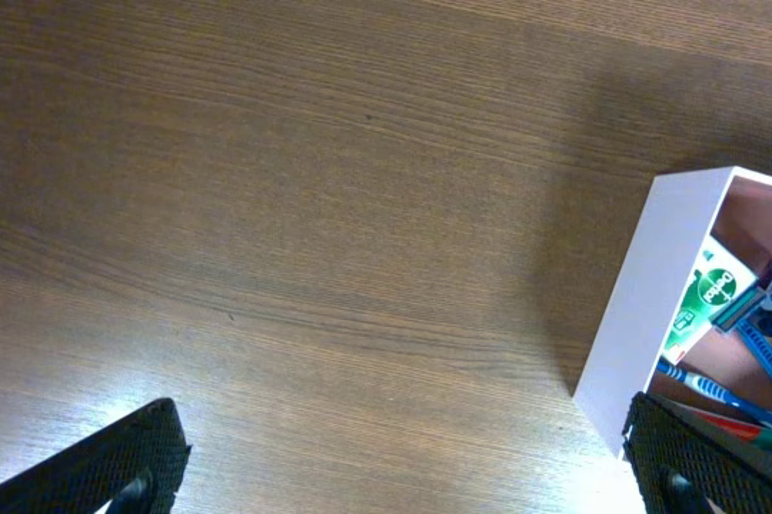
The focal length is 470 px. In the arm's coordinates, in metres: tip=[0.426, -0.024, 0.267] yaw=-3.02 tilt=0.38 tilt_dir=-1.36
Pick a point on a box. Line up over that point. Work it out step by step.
Box: pixel (735, 204)
Spot straight below the gripper: (424, 273)
Gap right in the picture ≈ 0.238 m
Gap up in the picture ≈ 0.057 m
Picture right, in the arm's axes = (cos(yaw), sin(yaw)) = (cos(-3.02), sin(-3.02)) = (-0.993, -0.121)
Picture up, in the arm's axes = (-sin(yaw), cos(yaw)) = (0.121, -0.993)
Move = gap right × picture right + gap up × picture up = 0.238 × (-0.993, -0.121) + 0.057 × (0.121, -0.993) = (-0.229, -0.085) m
New position = tip + move = (0.426, -0.024) + (-0.229, -0.085) = (0.197, -0.109) m
Distance to move = √((-0.229)² + (-0.085)²) = 0.244 m
Lined up already (within 0.02 m)? 0.244 ≥ 0.02, so no
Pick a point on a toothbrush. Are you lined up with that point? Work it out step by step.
Toothbrush: pixel (694, 380)
Spot straight below the gripper: (424, 273)
Gap right in the picture ≈ 0.211 m
Gap up in the picture ≈ -0.080 m
Picture right, in the arm's axes = (cos(yaw), sin(yaw)) = (cos(-3.02), sin(-3.02)) = (-0.993, -0.121)
Picture up, in the arm's axes = (-sin(yaw), cos(yaw)) = (0.121, -0.993)
Move = gap right × picture right + gap up × picture up = 0.211 × (-0.993, -0.121) + (-0.080) × (0.121, -0.993) = (-0.219, 0.054) m
New position = tip + move = (0.426, -0.024) + (-0.219, 0.054) = (0.207, 0.030) m
Distance to move = √((-0.219)² + 0.054²) = 0.226 m
Lined up (within 0.02 m)? 0.226 ≥ 0.02, so no
